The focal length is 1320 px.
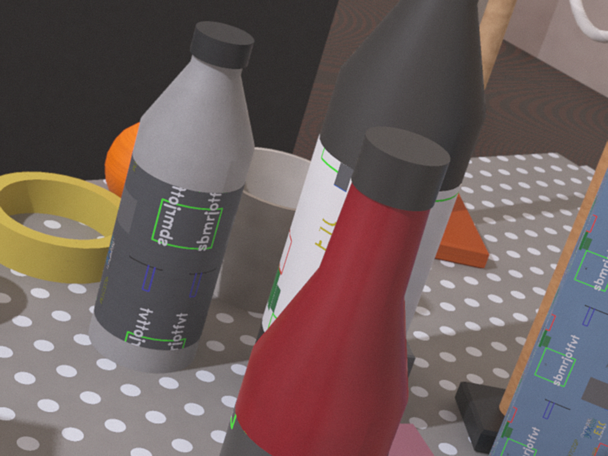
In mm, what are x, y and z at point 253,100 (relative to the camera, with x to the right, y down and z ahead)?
(-56, -141, 1460)

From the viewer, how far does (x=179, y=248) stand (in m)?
0.676

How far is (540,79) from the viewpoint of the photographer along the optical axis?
12.930ft

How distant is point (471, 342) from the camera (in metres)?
0.845

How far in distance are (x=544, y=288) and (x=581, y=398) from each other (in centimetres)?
34.7

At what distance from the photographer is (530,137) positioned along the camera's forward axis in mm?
3405

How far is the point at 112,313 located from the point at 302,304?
0.844 ft

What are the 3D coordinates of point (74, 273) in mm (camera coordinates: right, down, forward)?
(-134, 26, 766)

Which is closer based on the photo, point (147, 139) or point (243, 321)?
point (147, 139)

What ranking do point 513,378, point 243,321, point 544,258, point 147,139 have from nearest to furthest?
point 147,139
point 513,378
point 243,321
point 544,258

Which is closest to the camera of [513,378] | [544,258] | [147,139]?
[147,139]

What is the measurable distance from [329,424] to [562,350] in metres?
0.186

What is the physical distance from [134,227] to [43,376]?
0.293 feet

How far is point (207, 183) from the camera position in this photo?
662 mm

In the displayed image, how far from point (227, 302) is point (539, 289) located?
26.2 cm

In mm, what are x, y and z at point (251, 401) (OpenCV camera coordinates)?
(-19, 62, 471)

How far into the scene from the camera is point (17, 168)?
130.4 cm

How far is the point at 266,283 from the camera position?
0.788 meters

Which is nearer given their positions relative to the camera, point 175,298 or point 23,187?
point 175,298

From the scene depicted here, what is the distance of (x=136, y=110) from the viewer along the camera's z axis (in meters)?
1.362

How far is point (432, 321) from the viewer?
0.857 m

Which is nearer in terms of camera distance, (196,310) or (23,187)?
(196,310)

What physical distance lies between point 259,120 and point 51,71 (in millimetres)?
287
